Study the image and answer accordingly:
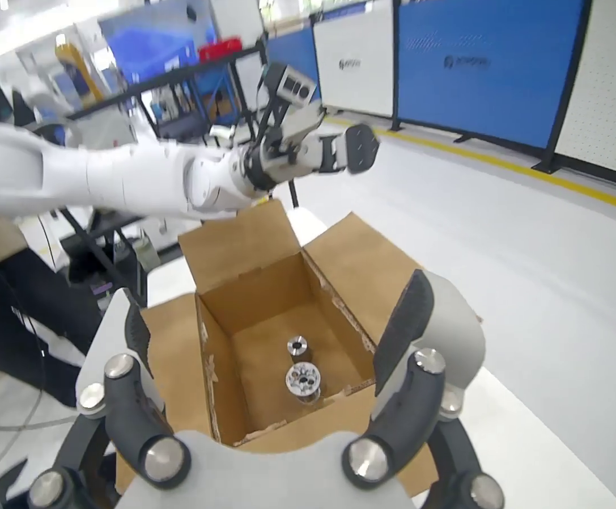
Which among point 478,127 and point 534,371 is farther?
point 478,127

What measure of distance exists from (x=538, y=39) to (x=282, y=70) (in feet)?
7.264

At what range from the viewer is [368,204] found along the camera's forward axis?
2.005 meters

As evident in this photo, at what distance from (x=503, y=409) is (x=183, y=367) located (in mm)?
482

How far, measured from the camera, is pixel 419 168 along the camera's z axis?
2257 millimetres

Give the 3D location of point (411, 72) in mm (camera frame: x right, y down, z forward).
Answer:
(931, -1621, 2543)

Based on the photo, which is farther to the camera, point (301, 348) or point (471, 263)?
point (471, 263)

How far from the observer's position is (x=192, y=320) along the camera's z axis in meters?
0.452

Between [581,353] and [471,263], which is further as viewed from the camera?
[471,263]

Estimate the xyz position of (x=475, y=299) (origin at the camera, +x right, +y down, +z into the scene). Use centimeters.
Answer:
(74.1, 21.4, 127.0)

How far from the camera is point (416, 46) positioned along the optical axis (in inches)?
93.31

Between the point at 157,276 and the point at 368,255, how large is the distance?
0.681 m

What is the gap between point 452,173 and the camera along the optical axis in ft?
6.945

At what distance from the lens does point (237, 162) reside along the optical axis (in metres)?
0.381

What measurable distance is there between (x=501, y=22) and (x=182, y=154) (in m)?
2.406

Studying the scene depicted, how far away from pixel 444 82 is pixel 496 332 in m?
2.129

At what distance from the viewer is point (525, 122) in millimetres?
1975

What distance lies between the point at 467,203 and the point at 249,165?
1805mm

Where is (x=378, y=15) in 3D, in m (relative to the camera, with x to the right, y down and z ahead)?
(0.640, -2.146, 2.485)

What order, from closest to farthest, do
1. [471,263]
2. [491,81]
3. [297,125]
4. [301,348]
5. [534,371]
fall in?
[297,125]
[301,348]
[534,371]
[471,263]
[491,81]

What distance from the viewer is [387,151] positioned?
2.617 meters

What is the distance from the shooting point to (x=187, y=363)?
1.269ft

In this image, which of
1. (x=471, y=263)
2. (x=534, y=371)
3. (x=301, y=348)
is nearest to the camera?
(x=301, y=348)
